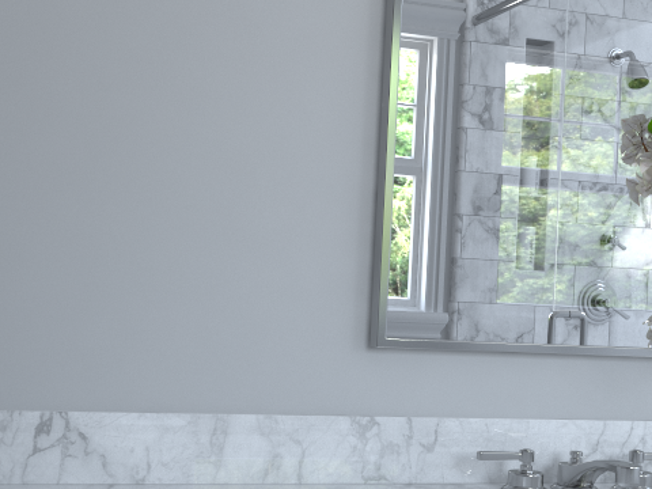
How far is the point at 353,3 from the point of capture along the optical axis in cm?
198

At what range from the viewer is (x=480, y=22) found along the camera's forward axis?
2.02 metres

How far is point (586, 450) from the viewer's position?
2068 millimetres

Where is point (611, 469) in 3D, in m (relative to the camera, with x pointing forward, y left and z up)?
(1.85, -0.44, -0.35)

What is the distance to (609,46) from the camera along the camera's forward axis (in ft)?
6.86

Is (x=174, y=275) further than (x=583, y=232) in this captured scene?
No

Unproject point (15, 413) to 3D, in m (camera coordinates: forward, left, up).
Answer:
(1.79, 0.46, -0.25)

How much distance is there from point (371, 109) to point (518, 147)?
0.26 meters

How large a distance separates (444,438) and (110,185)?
0.68 metres

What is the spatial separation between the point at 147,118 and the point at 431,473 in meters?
0.74

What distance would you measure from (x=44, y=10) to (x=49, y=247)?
0.36 m

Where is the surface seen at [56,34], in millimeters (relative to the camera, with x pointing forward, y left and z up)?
(1841, 409, 318)

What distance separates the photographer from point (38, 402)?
5.97 ft

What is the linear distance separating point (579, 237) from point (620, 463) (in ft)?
1.35

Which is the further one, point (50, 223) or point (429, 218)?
point (429, 218)

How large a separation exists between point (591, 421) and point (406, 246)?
0.46 meters

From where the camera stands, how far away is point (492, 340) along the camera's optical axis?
2.01 metres

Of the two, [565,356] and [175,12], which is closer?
[175,12]

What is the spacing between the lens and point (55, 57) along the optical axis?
1840mm

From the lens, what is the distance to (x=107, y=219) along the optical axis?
186 centimetres

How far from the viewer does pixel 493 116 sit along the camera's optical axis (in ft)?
6.64
